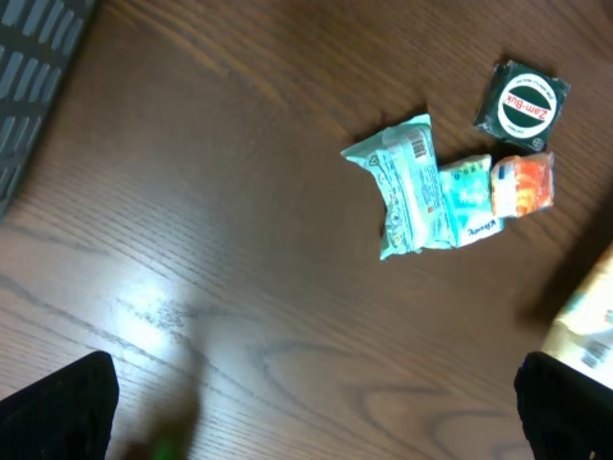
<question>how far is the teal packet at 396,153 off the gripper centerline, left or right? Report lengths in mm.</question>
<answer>69mm right</answer>
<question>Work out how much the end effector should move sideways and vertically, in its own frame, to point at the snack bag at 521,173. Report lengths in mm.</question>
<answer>180mm right; 40mm down</answer>
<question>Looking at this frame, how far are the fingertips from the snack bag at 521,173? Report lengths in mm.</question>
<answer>about 328mm</answer>
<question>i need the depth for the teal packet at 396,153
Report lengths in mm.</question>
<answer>about 345mm</answer>
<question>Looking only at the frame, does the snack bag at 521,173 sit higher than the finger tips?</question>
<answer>yes</answer>
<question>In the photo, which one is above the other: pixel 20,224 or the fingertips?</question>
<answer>pixel 20,224</answer>
